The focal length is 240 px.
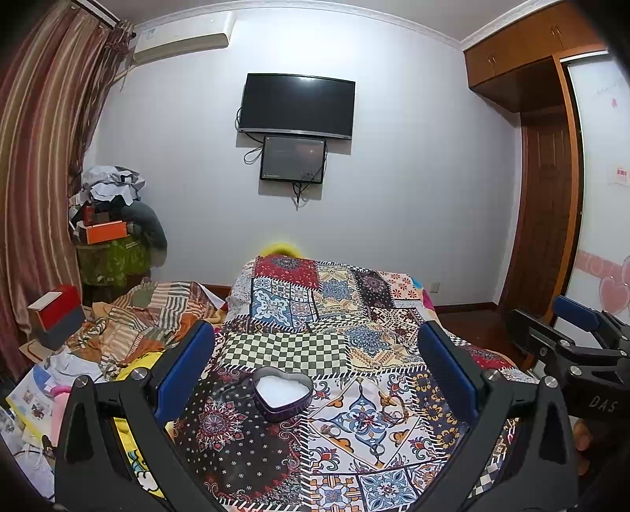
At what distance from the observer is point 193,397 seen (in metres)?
0.337

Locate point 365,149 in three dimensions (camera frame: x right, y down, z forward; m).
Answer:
(0.339, -0.710, 1.527)

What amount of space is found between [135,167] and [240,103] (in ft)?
3.012

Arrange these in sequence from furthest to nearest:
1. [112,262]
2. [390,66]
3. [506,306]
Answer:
[506,306] → [390,66] → [112,262]

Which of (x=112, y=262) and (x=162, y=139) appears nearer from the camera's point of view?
(x=112, y=262)

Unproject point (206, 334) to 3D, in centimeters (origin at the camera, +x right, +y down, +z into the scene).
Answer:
(-5.1, 3.8, 10.0)

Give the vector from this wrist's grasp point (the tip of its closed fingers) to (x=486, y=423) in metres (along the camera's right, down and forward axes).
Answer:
(0.049, 0.014, -0.088)

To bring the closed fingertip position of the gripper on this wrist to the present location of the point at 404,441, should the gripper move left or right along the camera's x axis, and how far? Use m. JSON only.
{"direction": "right", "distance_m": 0.132}

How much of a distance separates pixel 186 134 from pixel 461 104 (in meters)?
2.167

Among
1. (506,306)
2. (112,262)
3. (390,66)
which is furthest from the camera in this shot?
(506,306)

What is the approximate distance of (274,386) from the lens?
1.164ft

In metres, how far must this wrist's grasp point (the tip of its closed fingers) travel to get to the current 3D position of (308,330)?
0.558

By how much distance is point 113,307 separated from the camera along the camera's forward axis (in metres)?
0.696

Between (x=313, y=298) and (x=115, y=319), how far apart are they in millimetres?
760

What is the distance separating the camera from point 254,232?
63.11 inches

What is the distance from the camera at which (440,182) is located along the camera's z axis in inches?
64.38

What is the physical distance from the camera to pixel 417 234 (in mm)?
1730

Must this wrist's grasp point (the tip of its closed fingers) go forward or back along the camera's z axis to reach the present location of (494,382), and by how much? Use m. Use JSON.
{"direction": "back", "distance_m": 0.073}

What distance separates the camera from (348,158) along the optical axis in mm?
1532

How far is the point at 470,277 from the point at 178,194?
2.509 m

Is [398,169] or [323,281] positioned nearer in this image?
[323,281]

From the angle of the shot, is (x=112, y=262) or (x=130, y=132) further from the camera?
(x=130, y=132)

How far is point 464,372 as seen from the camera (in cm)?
6.9

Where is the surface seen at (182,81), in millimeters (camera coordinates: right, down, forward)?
(-982, -1272, 1241)

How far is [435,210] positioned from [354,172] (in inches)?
27.78

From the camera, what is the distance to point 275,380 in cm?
36.9

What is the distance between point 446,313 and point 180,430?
7.321 ft
